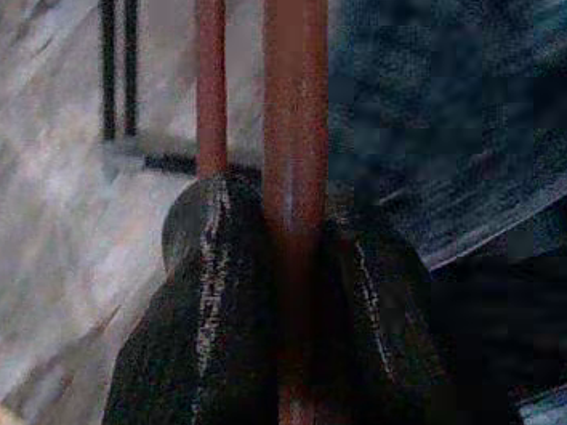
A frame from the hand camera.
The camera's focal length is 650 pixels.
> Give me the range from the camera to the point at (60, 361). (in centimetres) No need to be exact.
~77 cm
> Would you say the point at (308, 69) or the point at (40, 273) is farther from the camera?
the point at (40, 273)
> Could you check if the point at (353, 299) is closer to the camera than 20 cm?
yes
